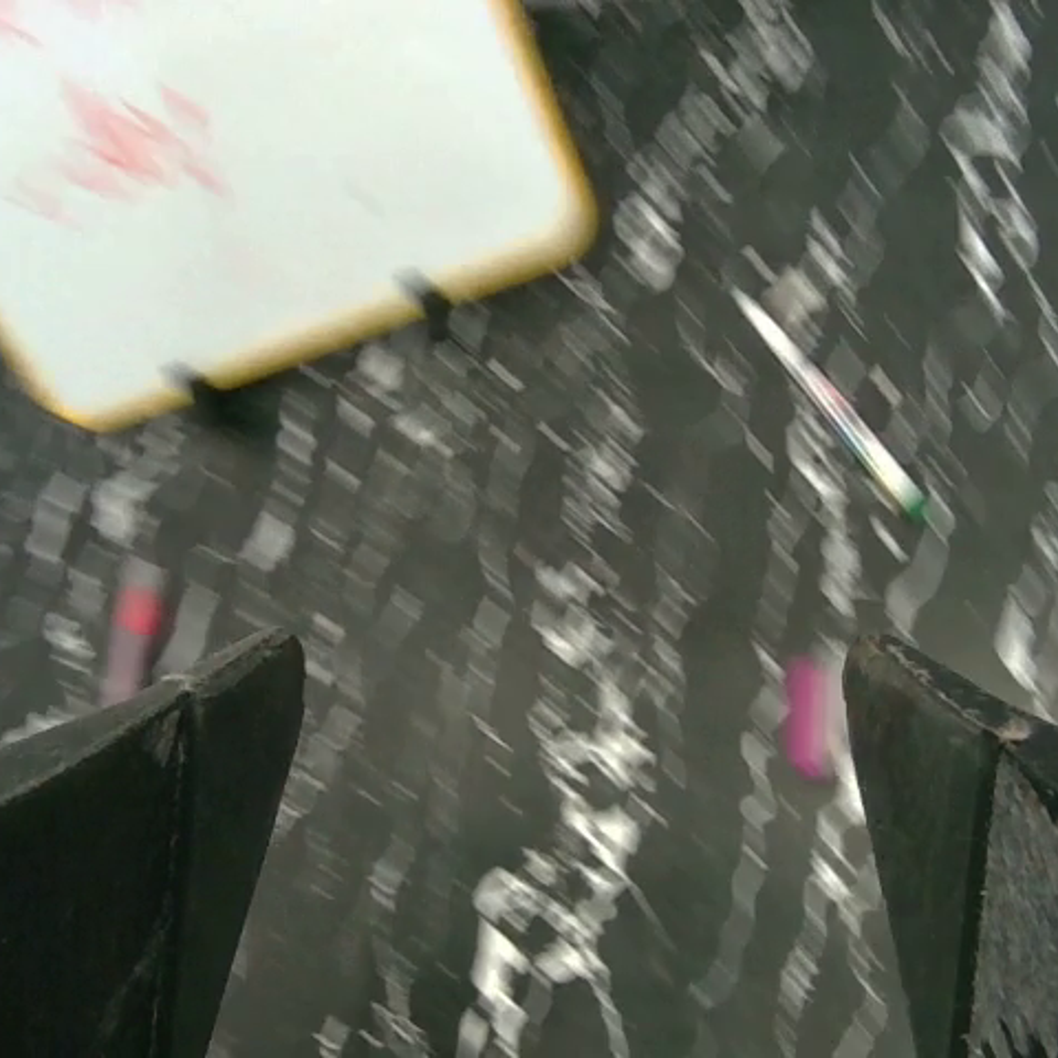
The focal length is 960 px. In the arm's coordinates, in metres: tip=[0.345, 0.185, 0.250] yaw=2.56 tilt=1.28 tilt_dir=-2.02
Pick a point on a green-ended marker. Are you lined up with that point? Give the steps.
Green-ended marker: pixel (889, 474)
Spot straight below the gripper: (852, 806)
Offset right in the image: about 0.029 m
Offset up in the image: about 0.128 m
Image right, in the arm's axes = (cos(yaw), sin(yaw)) = (cos(2.56), sin(2.56)) = (-0.836, 0.549)
Image up, in the arm's axes = (-sin(yaw), cos(yaw)) = (-0.549, -0.836)
Move = offset right * image right + offset up * image up = 0.029 * (-0.836, 0.549) + 0.128 * (-0.549, -0.836) = (-0.095, -0.091) m
Goal = tip + move = (0.345, 0.185) + (-0.095, -0.091) = (0.250, 0.094) m
Distance to move = sqrt((-0.095)^2 + (-0.091)^2) = 0.132 m
Lined up (within 0.02 m)? 0.132 >= 0.02, so no
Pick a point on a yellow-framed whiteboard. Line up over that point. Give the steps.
Yellow-framed whiteboard: pixel (181, 175)
Spot straight below the gripper: (852, 806)
Offset right in the image: about -0.278 m
Offset up in the image: about 0.305 m
Image right, in the arm's axes = (cos(yaw), sin(yaw)) = (cos(2.56), sin(2.56)) = (-0.836, 0.549)
Image up, in the arm's axes = (-sin(yaw), cos(yaw)) = (-0.549, -0.836)
Move = offset right * image right + offset up * image up = -0.278 * (-0.836, 0.549) + 0.305 * (-0.549, -0.836) = (0.065, -0.408) m
Goal = tip + move = (0.345, 0.185) + (0.065, -0.408) = (0.410, -0.223) m
Distance to move = sqrt(0.065^2 + (-0.408)^2) = 0.413 m
Lined up before the move (within 0.02 m)? 0.413 >= 0.02, so no
